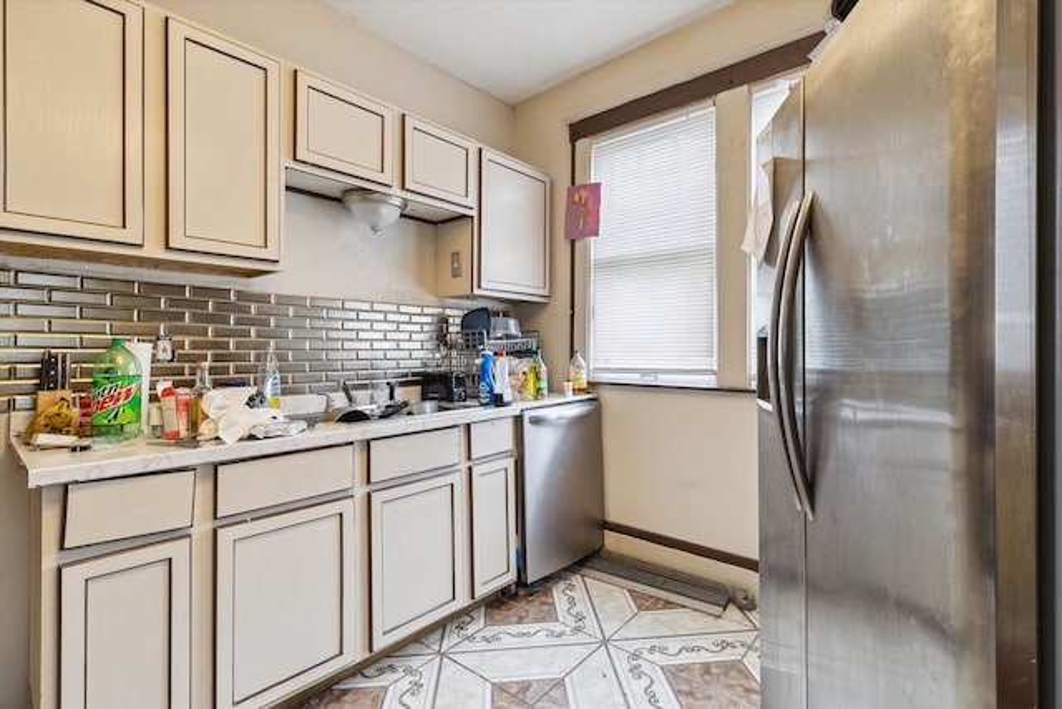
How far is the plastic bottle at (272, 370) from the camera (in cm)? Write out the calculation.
Edges: (272, 340), (272, 407)
Actual span ≈ 25.8 cm
Span in the image = 407 - 340 = 67 px
Focal length ≈ 500 px
Distance = focal length × actual span / span in the image = 500 × 25.8 / 67 = 192.5 cm
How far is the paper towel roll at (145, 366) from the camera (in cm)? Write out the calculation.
Edges: (142, 341), (142, 432)
Actual span ≈ 28.9 cm
Span in the image = 432 - 341 = 91 px
Distance = focal length × actual span / span in the image = 500 × 28.9 / 91 = 158.8 cm
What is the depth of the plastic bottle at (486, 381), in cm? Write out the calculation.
Edges: (486, 350), (486, 405)
Actual span ≈ 25.1 cm
Span in the image = 405 - 350 = 55 px
Distance = focal length × actual span / span in the image = 500 × 25.1 / 55 = 228.2 cm
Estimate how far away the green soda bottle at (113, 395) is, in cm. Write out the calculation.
Edges: (118, 338), (115, 440)
Actual span ≈ 29.3 cm
Span in the image = √((118 - 115)² + (440 - 338)²) = 102 px
Distance = focal length × actual span / span in the image = 500 × 29.3 / 102 = 143.6 cm
